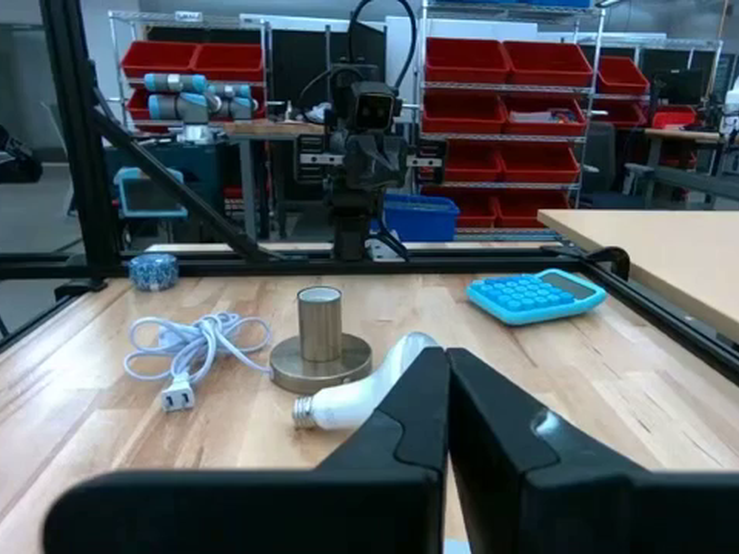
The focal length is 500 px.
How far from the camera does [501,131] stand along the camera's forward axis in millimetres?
3009

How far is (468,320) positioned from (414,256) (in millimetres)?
232

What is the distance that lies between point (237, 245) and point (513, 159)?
9.156ft

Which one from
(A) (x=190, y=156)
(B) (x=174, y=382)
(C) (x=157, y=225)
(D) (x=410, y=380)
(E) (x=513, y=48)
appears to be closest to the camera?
(D) (x=410, y=380)

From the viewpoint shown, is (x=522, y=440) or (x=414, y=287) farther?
(x=414, y=287)

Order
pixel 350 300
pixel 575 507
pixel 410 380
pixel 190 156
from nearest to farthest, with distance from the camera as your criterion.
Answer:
pixel 575 507, pixel 410 380, pixel 350 300, pixel 190 156

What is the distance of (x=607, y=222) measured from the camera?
102.2cm

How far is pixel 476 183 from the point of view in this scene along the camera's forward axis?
10.142ft

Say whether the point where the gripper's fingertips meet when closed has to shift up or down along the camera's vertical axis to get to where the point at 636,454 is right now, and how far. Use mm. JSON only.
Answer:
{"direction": "down", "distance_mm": 113}

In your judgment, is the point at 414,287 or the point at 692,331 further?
the point at 414,287

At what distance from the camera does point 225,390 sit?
446 millimetres

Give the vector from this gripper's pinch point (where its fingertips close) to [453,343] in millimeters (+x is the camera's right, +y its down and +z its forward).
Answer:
(72, 53, 420)

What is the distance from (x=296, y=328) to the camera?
568 mm

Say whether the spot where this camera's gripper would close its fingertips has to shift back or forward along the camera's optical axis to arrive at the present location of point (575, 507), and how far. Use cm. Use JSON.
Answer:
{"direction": "back", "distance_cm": 6.3}

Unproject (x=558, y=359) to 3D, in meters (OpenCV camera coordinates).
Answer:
(0.192, 0.084, 0.496)

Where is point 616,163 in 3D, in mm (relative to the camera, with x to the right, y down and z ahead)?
(1815, -832, 3549)

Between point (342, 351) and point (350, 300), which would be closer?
point (342, 351)

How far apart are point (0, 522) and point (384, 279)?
1.654 feet

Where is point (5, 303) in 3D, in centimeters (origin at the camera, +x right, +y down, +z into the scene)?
(-48.5, 3.6, 69.2)

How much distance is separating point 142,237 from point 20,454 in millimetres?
2331

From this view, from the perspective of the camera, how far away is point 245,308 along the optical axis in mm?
622

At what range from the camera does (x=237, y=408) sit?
41.9cm

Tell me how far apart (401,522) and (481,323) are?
1.838ft

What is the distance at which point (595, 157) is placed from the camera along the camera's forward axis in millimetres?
3404

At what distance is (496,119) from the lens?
301.3 cm

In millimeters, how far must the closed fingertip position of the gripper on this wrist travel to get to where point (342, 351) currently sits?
377

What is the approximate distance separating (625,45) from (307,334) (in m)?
4.657
